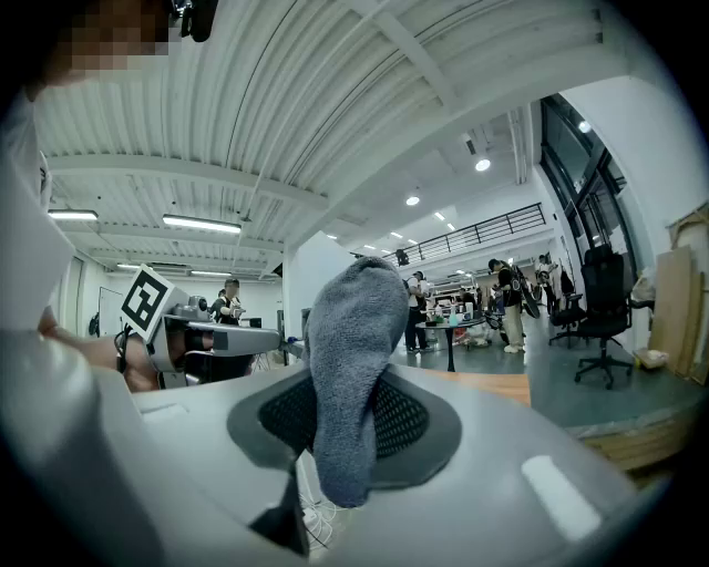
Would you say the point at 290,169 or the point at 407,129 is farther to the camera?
the point at 290,169

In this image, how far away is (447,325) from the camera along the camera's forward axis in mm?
1624

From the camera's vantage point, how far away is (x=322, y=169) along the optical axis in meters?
1.869

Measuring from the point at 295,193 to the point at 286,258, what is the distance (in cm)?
199.3

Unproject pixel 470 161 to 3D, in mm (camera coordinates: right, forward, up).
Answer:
(3902, 4140, 3978)

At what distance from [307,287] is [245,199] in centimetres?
247.3

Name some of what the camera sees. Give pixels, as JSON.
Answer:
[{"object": "cloth", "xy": [352, 377]}]

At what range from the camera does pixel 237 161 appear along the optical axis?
4.741 feet

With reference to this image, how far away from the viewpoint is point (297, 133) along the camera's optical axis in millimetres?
1299

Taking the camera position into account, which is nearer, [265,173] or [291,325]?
[265,173]

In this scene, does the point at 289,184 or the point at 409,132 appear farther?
the point at 289,184

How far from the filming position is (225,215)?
2407mm

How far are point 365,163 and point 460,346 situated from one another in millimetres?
3636

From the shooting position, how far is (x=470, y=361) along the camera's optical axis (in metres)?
2.144

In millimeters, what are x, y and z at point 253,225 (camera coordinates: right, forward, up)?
(-1951, 2935, 1105)

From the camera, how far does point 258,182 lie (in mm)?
1568

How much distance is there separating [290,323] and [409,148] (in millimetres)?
3785

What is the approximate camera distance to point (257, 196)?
7.047 feet
